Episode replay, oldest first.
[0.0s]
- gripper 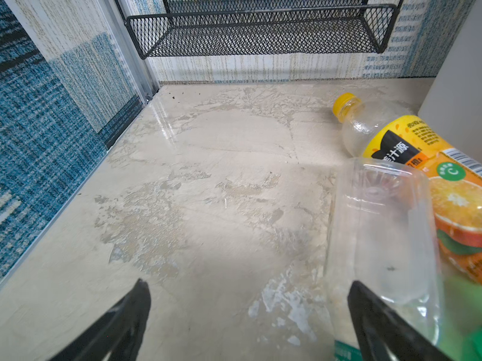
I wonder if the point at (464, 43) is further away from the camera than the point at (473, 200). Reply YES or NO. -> YES
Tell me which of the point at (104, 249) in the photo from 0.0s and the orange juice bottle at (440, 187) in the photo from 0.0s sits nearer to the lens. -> orange juice bottle at (440, 187) in the photo from 0.0s
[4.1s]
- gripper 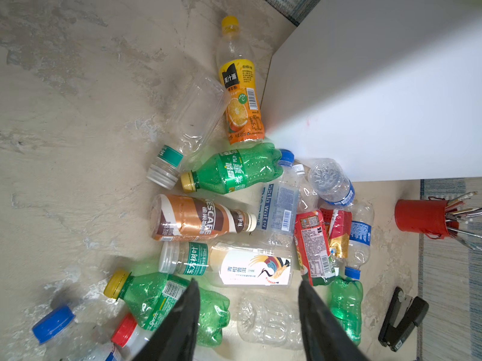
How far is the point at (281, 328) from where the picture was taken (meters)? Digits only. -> 0.32
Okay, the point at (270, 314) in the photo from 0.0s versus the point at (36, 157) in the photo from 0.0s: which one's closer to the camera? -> point at (270, 314) in the photo from 0.0s
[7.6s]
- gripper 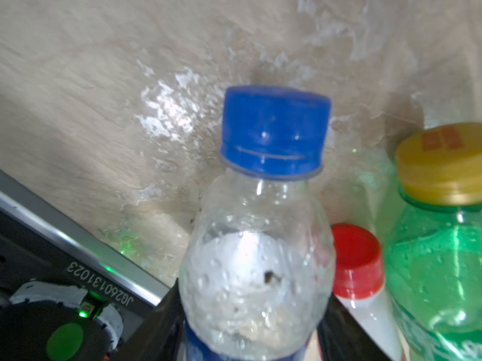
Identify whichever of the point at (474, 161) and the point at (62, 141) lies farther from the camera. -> point at (62, 141)
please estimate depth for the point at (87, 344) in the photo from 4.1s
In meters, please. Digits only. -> 0.26
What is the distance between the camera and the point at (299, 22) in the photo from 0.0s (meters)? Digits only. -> 0.31
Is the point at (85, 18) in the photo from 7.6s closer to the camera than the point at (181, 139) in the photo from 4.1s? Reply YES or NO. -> YES
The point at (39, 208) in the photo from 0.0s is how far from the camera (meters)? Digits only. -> 0.27
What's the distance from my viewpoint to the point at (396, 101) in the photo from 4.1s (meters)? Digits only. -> 0.19
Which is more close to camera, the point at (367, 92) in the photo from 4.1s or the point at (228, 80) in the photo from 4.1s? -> point at (367, 92) in the photo from 4.1s
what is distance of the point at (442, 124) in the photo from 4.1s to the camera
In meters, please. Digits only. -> 0.20
